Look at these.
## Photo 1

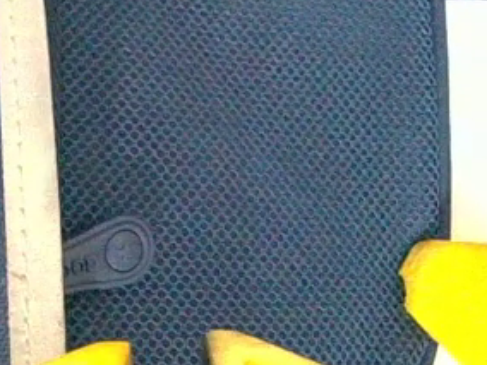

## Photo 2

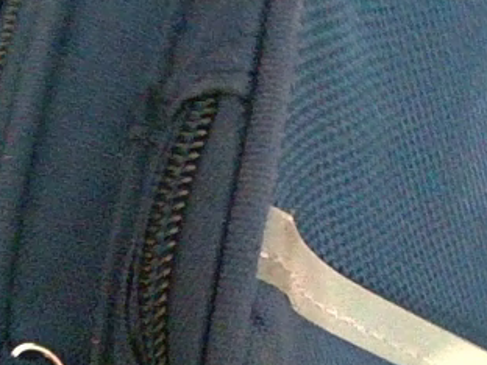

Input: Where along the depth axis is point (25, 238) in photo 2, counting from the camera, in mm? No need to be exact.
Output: 97 millimeters
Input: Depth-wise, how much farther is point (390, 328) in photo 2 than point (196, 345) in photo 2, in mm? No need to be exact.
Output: 45 millimeters
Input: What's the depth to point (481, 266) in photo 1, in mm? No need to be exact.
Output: 153 millimeters
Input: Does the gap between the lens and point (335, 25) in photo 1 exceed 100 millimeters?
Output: Yep
